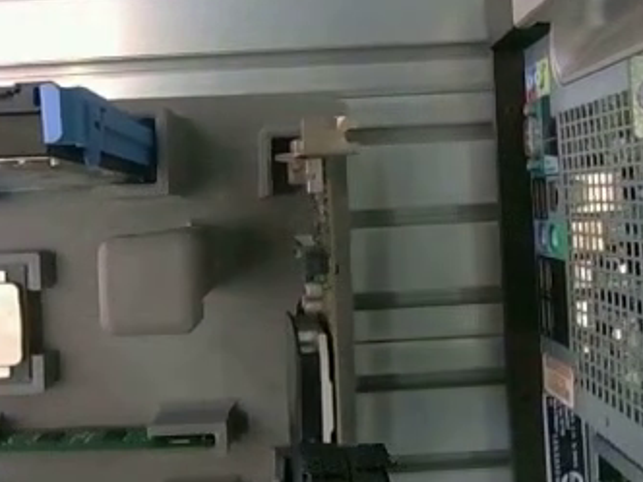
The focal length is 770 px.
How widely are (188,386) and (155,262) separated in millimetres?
153

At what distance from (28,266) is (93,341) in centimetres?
4.7

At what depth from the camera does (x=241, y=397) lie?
0.364 m

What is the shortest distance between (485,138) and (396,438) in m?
0.152

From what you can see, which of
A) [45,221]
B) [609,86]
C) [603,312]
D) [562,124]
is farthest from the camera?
[45,221]

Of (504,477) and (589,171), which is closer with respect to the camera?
(589,171)

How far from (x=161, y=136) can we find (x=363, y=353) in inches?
5.61

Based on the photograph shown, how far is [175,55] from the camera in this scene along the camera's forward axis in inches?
14.34

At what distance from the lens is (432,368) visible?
376 mm

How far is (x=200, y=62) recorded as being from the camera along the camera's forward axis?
1.196ft

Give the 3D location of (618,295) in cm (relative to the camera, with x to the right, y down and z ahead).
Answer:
(10.4, 1.9, 26.9)

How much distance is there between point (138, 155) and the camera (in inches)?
11.93

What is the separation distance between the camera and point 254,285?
1.189ft

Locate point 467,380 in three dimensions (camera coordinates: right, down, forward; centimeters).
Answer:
(7.1, 6.7, 37.6)

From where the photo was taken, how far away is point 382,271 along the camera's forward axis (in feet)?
1.222

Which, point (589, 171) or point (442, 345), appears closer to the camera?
point (589, 171)

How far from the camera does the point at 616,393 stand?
274mm

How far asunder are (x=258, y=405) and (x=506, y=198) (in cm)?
15.1

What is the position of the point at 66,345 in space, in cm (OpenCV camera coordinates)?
(-12.0, 4.9, 36.1)

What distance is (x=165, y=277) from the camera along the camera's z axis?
224mm

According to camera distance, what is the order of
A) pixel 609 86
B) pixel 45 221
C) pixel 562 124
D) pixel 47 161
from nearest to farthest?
pixel 47 161 < pixel 609 86 < pixel 562 124 < pixel 45 221

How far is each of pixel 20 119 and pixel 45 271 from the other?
15.6cm
